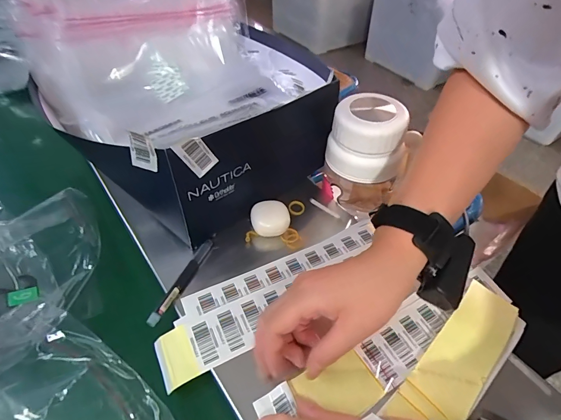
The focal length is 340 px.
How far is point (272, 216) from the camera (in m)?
0.412
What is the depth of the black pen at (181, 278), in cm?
36.1
